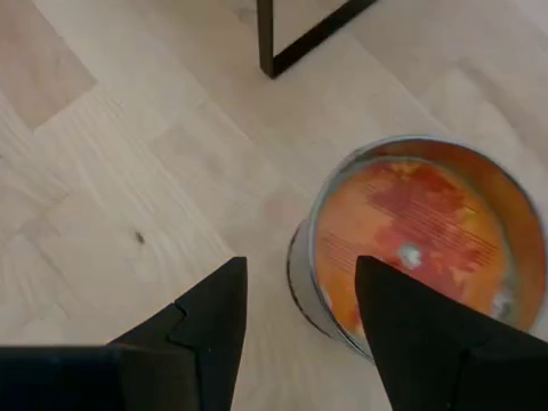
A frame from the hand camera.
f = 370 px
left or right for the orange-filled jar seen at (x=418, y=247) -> Right.
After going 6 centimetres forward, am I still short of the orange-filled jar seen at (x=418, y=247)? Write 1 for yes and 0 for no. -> 0
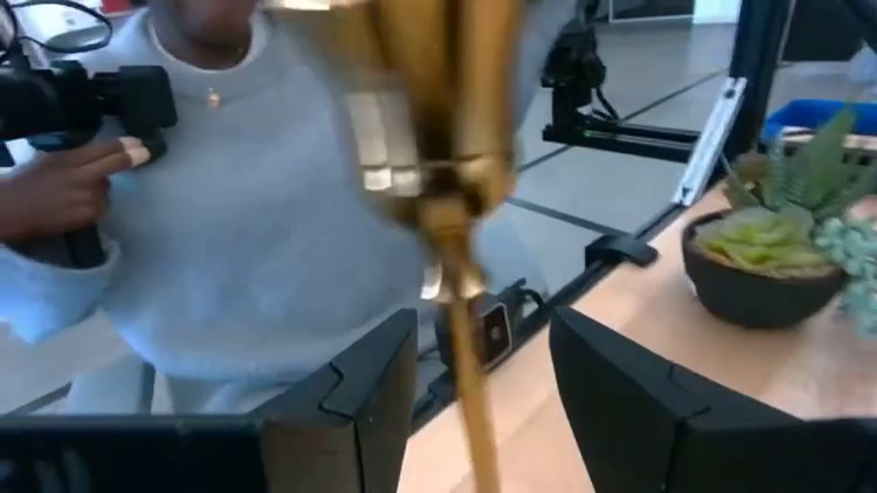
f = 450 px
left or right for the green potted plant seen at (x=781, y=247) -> Right.
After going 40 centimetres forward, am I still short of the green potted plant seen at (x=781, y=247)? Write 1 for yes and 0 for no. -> 0
